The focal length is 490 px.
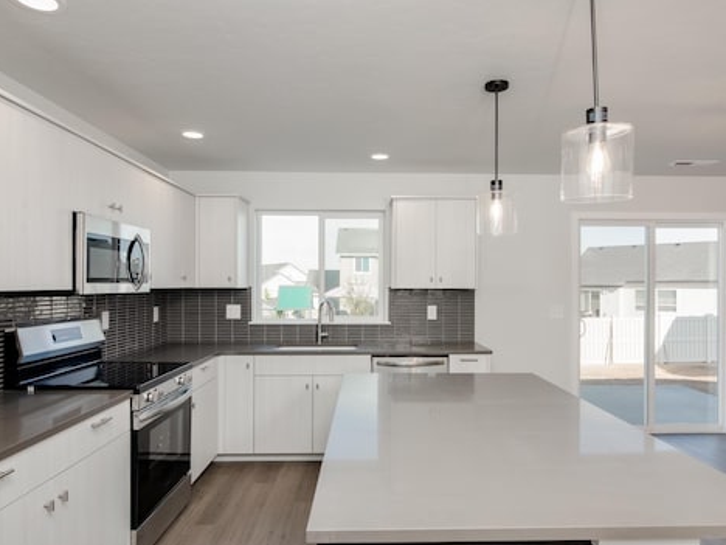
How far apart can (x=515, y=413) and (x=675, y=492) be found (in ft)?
2.66

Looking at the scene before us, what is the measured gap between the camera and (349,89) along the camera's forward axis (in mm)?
2539

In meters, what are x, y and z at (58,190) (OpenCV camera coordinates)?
(-1.36, -0.36, 2.29)

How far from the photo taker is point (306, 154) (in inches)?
150

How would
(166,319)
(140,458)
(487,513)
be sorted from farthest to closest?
(166,319), (140,458), (487,513)

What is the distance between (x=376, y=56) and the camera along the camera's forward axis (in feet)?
7.14

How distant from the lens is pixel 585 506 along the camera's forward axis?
111cm

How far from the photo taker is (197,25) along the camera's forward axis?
1.96 m

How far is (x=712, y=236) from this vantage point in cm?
450

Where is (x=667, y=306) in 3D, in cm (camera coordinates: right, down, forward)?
(291, 33, 448)

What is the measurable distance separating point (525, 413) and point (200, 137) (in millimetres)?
2748

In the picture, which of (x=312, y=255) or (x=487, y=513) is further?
(x=312, y=255)

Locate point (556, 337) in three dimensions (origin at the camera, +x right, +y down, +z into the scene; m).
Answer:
(1.77, 0.60, 4.34)

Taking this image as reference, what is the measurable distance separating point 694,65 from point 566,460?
1.92 metres

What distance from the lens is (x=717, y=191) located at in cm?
438

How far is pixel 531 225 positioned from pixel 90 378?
11.8 ft

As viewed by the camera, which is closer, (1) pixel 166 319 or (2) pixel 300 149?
(2) pixel 300 149

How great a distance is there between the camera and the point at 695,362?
4480 millimetres

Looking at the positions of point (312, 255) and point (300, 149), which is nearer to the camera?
point (300, 149)

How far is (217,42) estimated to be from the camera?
2.09 meters

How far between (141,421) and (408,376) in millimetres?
1390

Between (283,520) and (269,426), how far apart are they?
3.32 feet

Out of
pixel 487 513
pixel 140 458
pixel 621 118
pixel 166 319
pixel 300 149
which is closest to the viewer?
pixel 487 513
